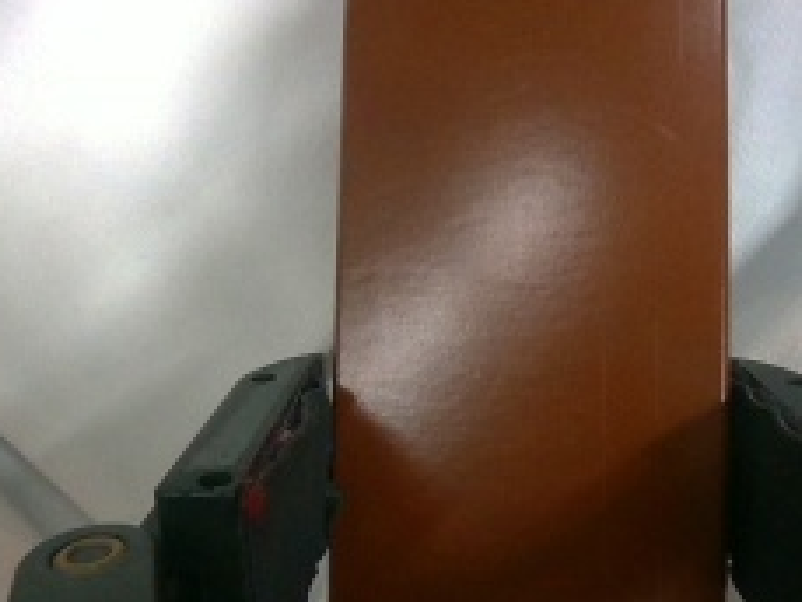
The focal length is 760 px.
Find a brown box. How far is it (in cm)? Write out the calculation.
Pixel: (537, 232)
Edges: (337, 331), (723, 337)
Size in pixels = √((723 − 337)² + (337 − 331)²) = 386 px
Actual size ≈ 4.5 cm
Distance = focal length × actual size / size in pixels = 760 × 4.5 / 386 = 8.9 cm
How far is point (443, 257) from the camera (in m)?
0.089
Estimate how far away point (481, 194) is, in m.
0.089
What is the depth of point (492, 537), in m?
0.087
